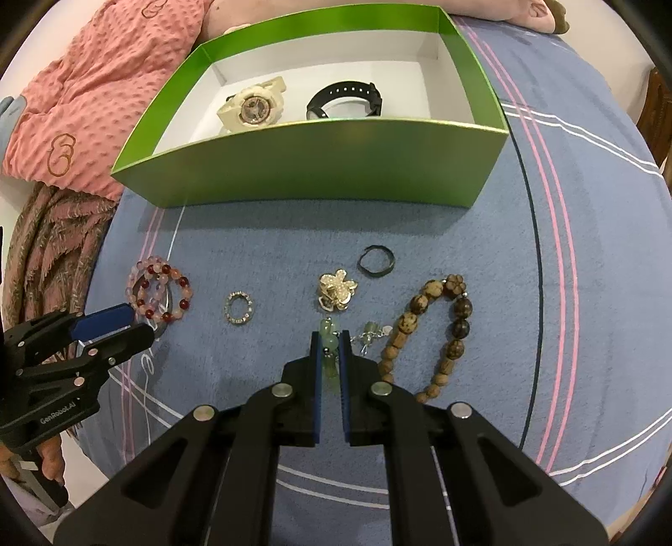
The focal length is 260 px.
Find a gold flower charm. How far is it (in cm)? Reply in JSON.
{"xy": [337, 290], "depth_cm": 14.2}
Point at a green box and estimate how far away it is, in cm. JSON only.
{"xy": [173, 160], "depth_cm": 13.3}
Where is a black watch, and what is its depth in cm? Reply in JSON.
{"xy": [367, 91], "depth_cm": 17.9}
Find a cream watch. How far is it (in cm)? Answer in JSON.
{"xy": [257, 107], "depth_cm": 18.5}
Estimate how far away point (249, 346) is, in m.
0.16
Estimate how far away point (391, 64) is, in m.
0.20
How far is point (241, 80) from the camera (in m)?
0.24
